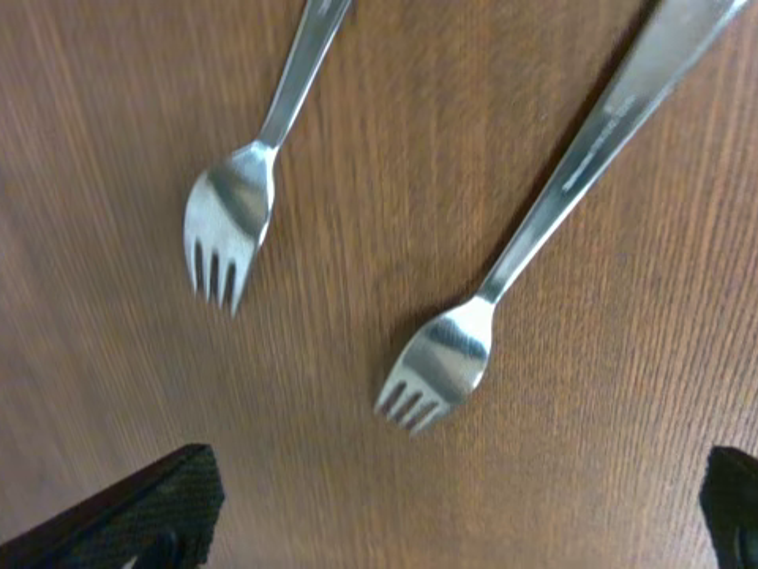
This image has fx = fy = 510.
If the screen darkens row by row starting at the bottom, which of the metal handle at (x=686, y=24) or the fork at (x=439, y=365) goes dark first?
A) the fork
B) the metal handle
A) the fork
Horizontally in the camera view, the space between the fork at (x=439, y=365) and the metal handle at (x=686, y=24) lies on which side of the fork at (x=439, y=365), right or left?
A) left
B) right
B) right
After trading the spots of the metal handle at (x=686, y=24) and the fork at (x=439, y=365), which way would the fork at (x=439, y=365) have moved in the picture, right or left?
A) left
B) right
B) right
